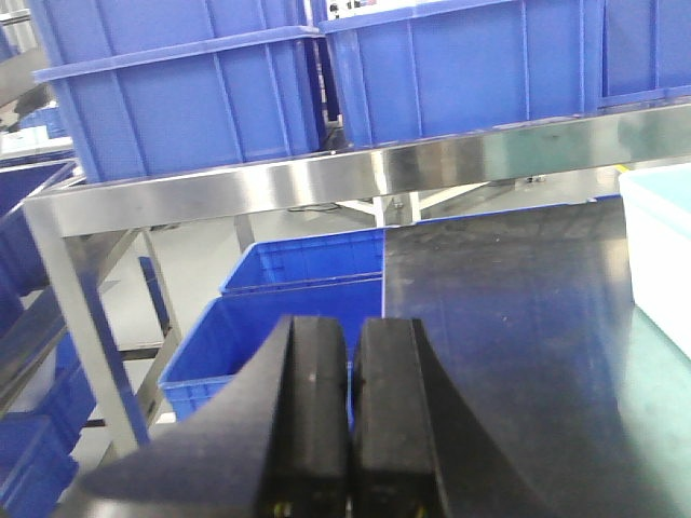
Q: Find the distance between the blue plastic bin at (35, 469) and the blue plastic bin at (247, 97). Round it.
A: Best guess: 92 cm.
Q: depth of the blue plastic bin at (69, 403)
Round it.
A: The blue plastic bin at (69, 403) sits about 127 cm away.
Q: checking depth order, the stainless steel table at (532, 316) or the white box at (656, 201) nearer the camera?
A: Should be the white box.
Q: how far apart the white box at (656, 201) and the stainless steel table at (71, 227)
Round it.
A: 65 cm
